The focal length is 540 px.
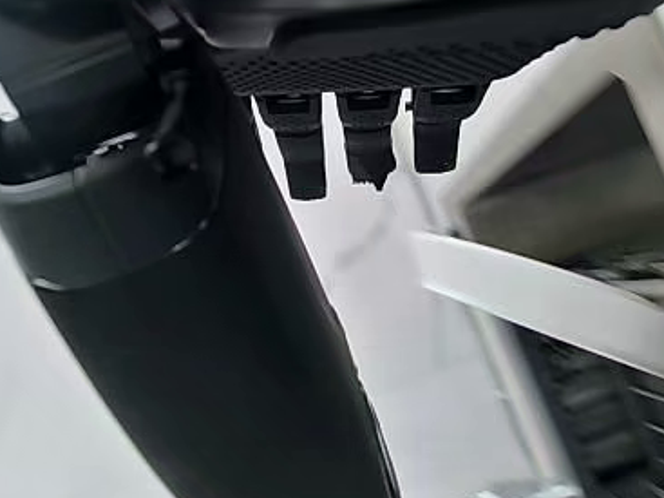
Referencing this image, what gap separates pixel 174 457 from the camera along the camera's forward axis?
0.228ft

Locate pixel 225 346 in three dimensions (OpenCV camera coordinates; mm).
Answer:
(-12, 11, 63)

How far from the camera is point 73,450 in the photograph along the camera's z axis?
568 millimetres

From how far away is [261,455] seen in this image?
7.2cm

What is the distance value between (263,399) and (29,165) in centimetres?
3.8

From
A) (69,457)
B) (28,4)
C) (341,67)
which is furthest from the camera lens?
(69,457)

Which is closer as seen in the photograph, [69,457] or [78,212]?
[78,212]

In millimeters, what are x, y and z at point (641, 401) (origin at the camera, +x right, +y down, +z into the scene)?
(225, 110, 410)

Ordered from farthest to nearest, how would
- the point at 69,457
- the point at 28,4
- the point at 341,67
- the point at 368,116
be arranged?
the point at 69,457 > the point at 368,116 > the point at 341,67 > the point at 28,4

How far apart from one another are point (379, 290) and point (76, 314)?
1.782 feet

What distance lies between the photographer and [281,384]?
0.221ft

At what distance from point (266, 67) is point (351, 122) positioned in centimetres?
8.9

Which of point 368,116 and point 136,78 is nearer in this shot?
point 136,78

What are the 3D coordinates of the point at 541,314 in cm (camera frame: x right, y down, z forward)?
(10.3, 3.2, 27.2)

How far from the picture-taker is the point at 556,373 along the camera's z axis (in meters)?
0.42

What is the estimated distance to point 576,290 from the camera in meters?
0.26

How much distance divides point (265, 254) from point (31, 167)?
2.6 cm

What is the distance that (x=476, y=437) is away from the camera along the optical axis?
22.71 inches

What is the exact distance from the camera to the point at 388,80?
88mm

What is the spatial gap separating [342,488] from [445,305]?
52.2cm

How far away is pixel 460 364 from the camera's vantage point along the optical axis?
1.909ft

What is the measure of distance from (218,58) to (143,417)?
1.72 inches
